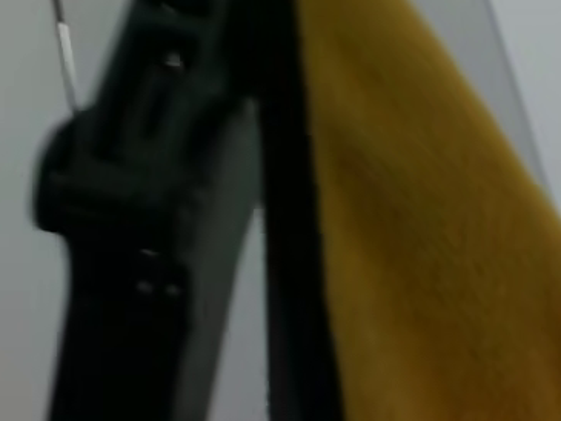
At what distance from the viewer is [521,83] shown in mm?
884

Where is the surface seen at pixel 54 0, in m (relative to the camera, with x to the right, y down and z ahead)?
(-0.192, -0.179, 0.798)

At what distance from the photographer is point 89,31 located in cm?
79.7

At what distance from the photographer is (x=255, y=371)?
0.743m

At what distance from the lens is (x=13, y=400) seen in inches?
27.05

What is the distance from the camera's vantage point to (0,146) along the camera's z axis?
29.37 inches

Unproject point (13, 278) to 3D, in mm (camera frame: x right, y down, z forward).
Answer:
(-204, 52, 715)

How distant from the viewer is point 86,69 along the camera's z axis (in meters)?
0.784

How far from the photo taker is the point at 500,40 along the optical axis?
2.951ft

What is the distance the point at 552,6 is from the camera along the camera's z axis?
0.833 metres

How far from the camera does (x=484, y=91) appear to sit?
881mm
